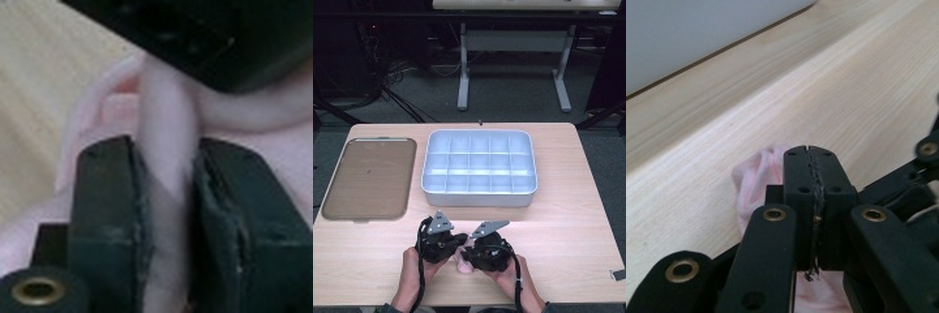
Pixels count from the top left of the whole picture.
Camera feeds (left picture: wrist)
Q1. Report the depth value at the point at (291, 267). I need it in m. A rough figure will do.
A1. About 0.07 meters

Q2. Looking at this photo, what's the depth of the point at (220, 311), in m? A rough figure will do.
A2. About 0.08 meters

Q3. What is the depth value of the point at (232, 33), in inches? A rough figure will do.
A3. About 3 inches

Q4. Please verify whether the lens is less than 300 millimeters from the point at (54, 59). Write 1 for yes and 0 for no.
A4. 1

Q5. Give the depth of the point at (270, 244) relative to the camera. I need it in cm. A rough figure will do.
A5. About 7 centimeters

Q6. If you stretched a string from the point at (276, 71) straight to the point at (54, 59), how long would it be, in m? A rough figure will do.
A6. About 0.08 meters

